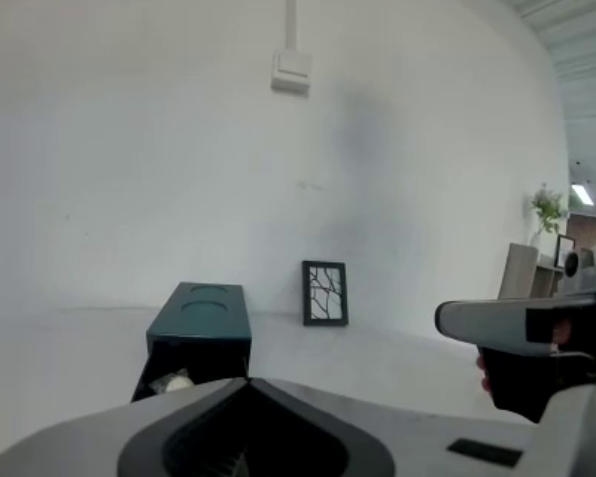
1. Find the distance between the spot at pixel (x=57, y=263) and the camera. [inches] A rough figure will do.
roughly 14 in
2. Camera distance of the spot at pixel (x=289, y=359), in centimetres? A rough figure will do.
roughly 36 cm
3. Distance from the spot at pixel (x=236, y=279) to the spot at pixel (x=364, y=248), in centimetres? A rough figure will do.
roughly 33 cm
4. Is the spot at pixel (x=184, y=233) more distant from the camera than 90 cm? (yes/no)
no
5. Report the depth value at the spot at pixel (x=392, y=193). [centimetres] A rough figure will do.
roughly 60 cm
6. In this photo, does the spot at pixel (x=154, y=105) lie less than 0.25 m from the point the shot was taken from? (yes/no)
no
